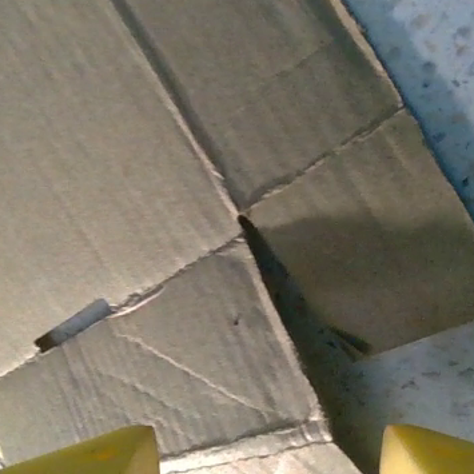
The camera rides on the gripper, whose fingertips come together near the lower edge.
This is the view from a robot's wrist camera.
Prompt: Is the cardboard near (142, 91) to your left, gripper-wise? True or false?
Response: True

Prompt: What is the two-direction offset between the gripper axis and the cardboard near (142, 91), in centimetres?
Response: Left: 2.7 centimetres / up: 5.5 centimetres.

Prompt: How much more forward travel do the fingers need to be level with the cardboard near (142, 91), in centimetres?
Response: About 4.6 centimetres.

